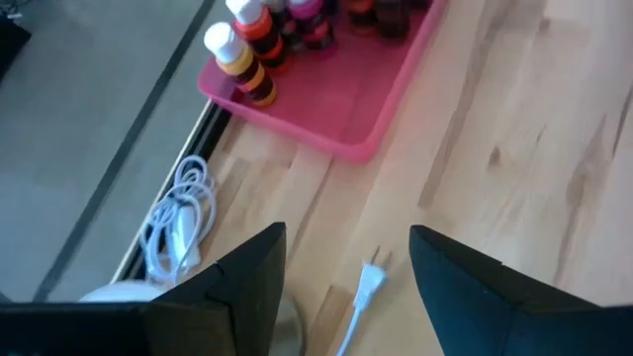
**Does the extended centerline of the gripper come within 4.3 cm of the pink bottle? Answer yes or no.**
No

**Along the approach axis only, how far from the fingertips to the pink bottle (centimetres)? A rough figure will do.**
25 cm

